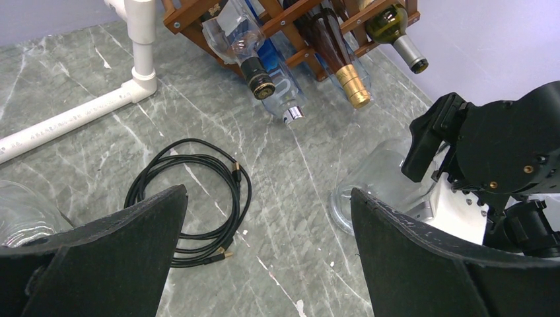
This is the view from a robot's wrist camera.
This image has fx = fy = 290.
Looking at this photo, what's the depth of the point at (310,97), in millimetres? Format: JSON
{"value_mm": 588}

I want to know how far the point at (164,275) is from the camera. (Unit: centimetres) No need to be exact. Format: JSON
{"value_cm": 12}

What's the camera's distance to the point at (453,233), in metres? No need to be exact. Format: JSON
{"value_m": 0.24}

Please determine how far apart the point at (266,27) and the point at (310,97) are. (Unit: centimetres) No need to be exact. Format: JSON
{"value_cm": 20}

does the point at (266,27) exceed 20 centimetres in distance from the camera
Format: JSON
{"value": true}

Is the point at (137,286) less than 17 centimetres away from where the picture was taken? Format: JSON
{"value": true}

